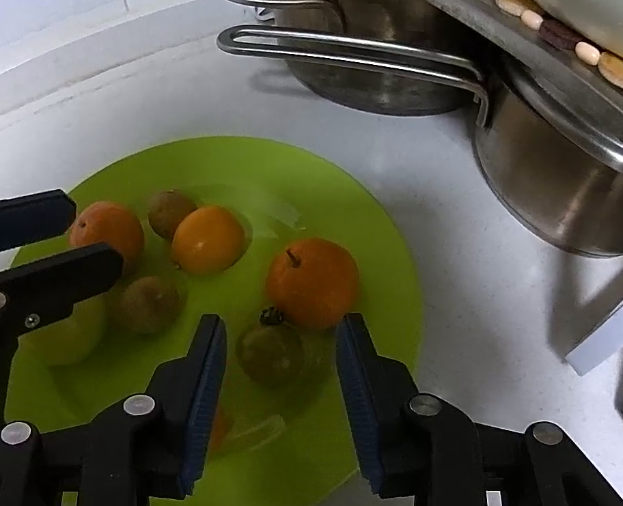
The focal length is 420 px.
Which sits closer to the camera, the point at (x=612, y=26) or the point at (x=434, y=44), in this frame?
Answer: The point at (x=612, y=26) is closer to the camera.
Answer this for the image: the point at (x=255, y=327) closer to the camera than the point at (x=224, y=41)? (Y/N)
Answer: Y
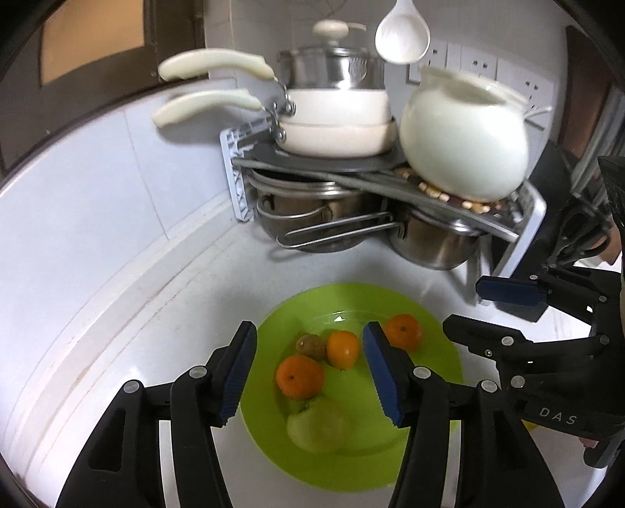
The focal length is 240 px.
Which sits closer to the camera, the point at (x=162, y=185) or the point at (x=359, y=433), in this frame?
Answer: The point at (x=359, y=433) is closer to the camera.
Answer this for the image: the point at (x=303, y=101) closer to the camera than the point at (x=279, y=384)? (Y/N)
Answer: N
